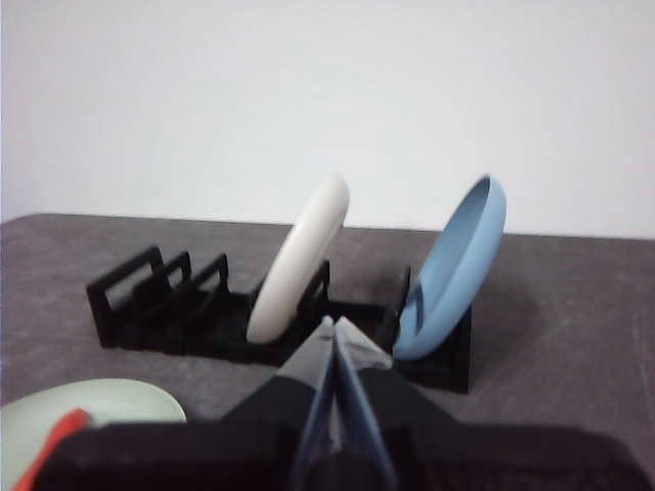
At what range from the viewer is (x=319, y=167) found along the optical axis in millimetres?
815

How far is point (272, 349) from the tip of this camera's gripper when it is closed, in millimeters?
352

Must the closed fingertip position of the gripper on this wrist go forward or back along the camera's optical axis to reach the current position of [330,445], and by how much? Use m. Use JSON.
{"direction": "back", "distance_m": 0.019}

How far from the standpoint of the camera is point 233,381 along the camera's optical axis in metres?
0.460

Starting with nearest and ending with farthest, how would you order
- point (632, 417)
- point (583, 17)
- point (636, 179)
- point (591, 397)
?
point (632, 417) < point (591, 397) < point (583, 17) < point (636, 179)

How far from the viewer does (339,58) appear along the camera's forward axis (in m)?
0.739

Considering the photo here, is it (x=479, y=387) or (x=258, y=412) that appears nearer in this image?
(x=258, y=412)

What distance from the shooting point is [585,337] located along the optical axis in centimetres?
49.6

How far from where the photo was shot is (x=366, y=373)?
0.099 m

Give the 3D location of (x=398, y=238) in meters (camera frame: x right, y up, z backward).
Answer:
(0.106, 0.009, -0.779)

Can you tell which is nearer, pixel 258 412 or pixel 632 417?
pixel 258 412

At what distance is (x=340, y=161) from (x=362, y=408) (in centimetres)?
73.6

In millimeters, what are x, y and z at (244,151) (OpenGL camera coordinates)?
(-166, 167, -837)

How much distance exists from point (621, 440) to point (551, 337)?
0.144 m

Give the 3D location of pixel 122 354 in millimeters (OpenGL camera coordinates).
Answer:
(-234, -121, -510)

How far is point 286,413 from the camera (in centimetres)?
8.2

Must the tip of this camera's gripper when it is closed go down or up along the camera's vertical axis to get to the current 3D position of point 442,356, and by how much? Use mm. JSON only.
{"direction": "down", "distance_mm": 81}

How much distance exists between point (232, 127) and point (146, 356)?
0.461 metres

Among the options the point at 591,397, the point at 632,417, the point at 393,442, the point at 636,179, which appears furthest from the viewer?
the point at 636,179

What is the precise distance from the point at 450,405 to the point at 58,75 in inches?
35.20

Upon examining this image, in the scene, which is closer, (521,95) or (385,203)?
(521,95)

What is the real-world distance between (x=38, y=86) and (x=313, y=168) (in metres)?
0.557

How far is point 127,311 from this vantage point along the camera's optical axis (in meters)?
0.528

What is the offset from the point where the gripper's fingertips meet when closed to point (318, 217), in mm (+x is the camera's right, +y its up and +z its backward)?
(-15, 49, -267)

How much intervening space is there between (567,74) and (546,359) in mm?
435

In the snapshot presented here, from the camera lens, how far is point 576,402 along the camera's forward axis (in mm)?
408

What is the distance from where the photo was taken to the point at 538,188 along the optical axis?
2.423ft
